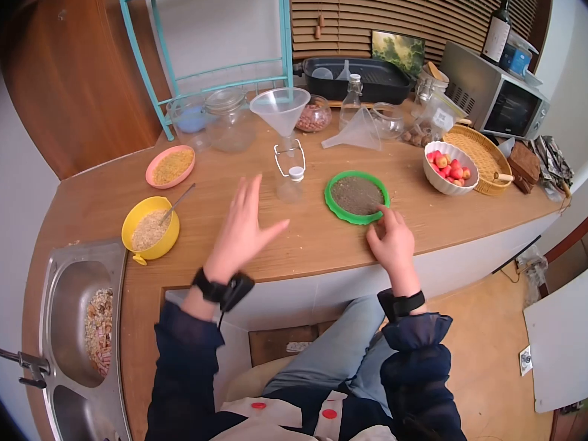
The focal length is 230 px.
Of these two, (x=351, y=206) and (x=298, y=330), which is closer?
(x=351, y=206)

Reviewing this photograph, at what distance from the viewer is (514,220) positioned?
15.32 inches

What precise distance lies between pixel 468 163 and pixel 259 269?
52.8cm

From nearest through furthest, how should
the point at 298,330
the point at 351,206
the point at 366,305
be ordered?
the point at 351,206, the point at 366,305, the point at 298,330

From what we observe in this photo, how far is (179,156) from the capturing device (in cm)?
51.2

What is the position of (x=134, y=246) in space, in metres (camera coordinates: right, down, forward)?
(-0.326, 0.053, 0.386)

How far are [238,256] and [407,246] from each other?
0.273 metres

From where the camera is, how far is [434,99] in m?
0.437

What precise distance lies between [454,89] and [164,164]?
1017 millimetres

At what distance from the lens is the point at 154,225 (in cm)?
40.1

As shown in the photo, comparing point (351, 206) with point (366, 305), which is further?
point (366, 305)

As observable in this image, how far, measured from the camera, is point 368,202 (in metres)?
0.439

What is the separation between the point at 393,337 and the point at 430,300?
40.12 inches

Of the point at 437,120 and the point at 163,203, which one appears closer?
the point at 163,203

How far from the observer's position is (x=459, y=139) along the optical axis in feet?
1.887

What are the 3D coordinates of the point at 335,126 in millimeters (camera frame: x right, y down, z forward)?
(114, -263, 604)

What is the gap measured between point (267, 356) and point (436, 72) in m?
1.344

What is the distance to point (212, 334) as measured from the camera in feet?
1.069

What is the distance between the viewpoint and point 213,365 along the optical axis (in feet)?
1.026

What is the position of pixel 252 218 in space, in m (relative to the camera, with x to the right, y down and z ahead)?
(-0.058, -0.003, 0.320)

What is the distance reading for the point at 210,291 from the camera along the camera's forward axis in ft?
0.940

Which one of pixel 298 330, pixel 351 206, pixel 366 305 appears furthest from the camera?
pixel 298 330

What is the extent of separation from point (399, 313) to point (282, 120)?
360mm
